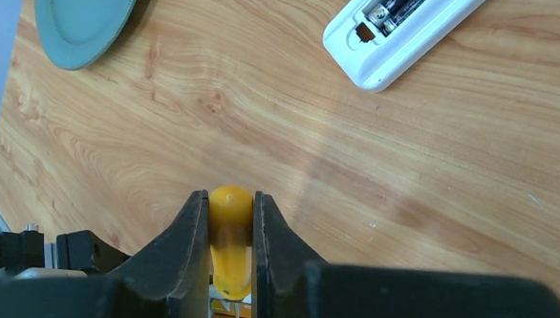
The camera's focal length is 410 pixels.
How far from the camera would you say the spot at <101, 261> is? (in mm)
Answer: About 205 mm from the camera.
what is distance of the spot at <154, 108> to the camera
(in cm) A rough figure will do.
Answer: It's roughly 35 cm from the lens.
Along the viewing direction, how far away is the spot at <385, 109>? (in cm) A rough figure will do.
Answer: It's about 23 cm away.
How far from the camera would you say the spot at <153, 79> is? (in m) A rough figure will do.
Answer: Around 0.35 m.
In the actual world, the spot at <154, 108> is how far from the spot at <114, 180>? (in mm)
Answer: Around 86 mm.
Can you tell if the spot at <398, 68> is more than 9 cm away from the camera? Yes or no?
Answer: Yes.
